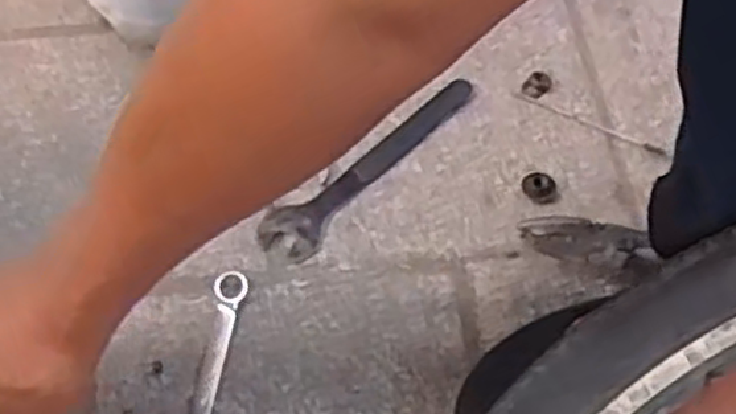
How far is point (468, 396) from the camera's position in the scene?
1.833 ft

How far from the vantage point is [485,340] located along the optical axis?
58.9cm

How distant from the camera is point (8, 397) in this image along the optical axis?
467 mm

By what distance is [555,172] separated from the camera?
662 mm

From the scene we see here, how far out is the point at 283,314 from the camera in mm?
605

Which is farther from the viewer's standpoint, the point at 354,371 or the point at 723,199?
the point at 354,371

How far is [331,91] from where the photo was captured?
1.096 ft

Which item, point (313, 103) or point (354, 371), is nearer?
point (313, 103)

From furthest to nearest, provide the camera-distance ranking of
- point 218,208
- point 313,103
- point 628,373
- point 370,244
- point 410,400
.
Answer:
point 370,244 > point 410,400 > point 628,373 > point 218,208 > point 313,103

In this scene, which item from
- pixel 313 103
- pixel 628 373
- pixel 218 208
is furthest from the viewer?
pixel 628 373

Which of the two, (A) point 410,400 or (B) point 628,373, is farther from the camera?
(A) point 410,400

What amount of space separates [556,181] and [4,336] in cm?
37.7

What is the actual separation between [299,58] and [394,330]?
31.1 cm

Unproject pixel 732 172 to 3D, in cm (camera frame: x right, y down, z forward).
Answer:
(17.2, -1.6, 44.3)

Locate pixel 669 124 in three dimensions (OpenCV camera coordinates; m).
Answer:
(0.219, -0.059, 0.684)

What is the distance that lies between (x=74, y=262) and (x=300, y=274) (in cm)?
23.2

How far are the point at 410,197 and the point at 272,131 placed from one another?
310mm

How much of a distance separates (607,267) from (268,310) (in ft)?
0.72

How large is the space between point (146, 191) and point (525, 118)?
0.39 metres

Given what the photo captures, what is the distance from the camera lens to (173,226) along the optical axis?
38.9cm

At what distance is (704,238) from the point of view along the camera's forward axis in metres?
0.45

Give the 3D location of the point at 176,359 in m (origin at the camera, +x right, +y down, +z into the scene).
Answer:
(-0.121, 0.096, 0.589)

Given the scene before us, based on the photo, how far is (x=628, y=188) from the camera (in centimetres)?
65.3
